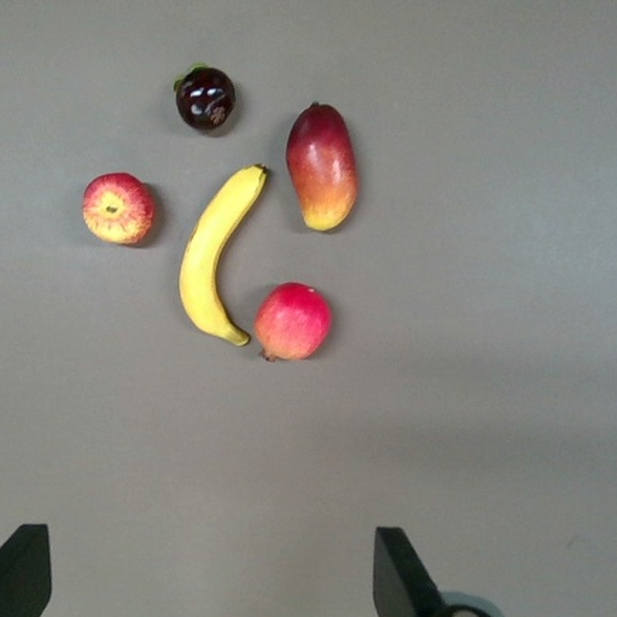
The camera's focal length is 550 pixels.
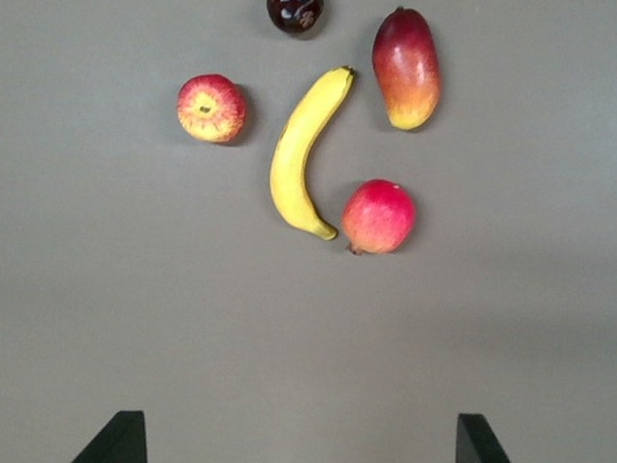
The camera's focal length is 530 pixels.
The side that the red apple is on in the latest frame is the left.
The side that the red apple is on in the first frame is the left.
